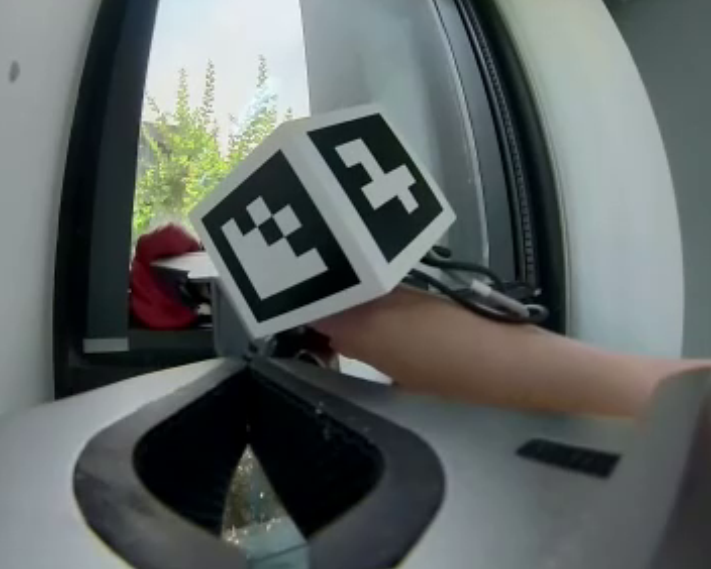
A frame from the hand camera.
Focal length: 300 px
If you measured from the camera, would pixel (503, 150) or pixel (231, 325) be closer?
Closer: pixel (231, 325)
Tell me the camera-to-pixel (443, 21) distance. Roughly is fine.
The camera is 61 centimetres from pixel (443, 21).
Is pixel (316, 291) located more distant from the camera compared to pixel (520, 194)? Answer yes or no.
No
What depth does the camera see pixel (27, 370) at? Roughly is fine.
9 centimetres from the camera.
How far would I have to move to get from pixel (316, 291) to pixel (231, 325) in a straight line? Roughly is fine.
They're about 6 centimetres apart.
